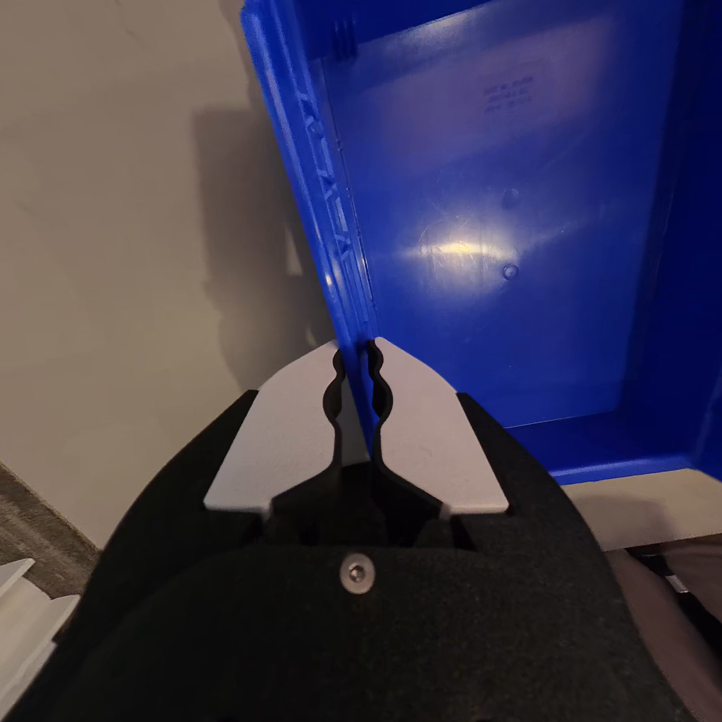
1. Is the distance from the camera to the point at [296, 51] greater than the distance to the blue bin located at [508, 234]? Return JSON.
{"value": false}
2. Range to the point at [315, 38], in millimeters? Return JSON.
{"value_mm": 140}
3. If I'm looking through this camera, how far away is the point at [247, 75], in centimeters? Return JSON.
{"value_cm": 16.0}
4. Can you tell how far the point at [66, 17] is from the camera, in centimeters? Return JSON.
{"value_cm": 15.1}
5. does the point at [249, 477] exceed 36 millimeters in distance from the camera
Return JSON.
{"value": true}
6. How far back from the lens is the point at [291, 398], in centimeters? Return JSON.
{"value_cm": 9.2}
